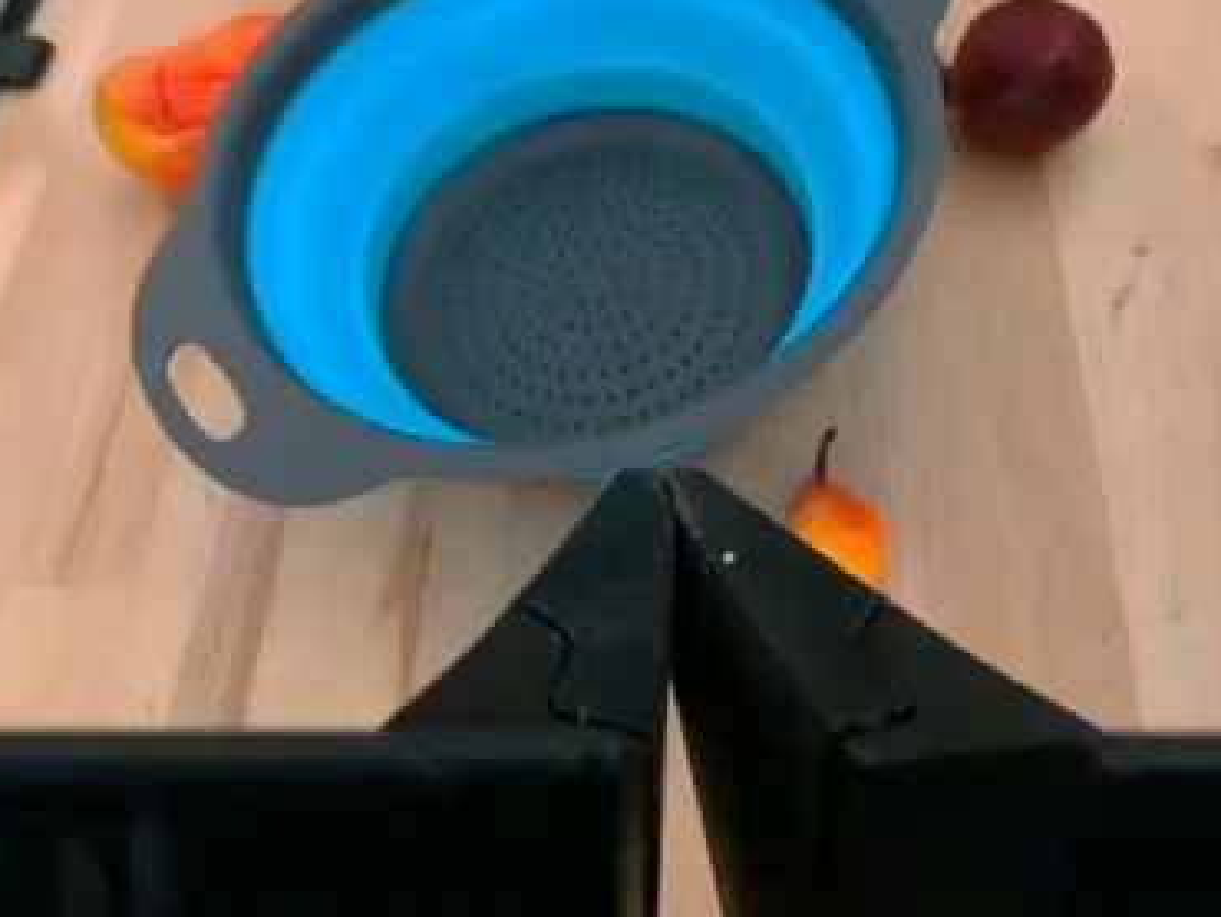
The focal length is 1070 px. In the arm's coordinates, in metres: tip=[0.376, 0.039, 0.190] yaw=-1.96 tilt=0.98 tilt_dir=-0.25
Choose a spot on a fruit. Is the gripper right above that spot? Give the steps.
Fruit: pixel (1027, 77)
Going straight down, the gripper lands at: (760, 841)
Offset right in the image ~ 0.104 m
Offset up in the image ~ 0.200 m
Image right, in the arm's axes = (cos(yaw), sin(yaw)) = (cos(-1.96), sin(-1.96)) = (-0.379, -0.925)
Image up, in the arm's axes = (-sin(yaw), cos(yaw)) = (0.925, -0.379)
Move = offset right * image right + offset up * image up = 0.104 * (-0.379, -0.925) + 0.200 * (0.925, -0.379) = (0.146, -0.172) m
Target = tip + move = (0.376, 0.039) + (0.146, -0.172) = (0.522, -0.133) m
Distance to move = sqrt(0.146**2 + (-0.172)**2) = 0.226 m
Lined up (within 0.02 m)? 0.226 >= 0.02, so no
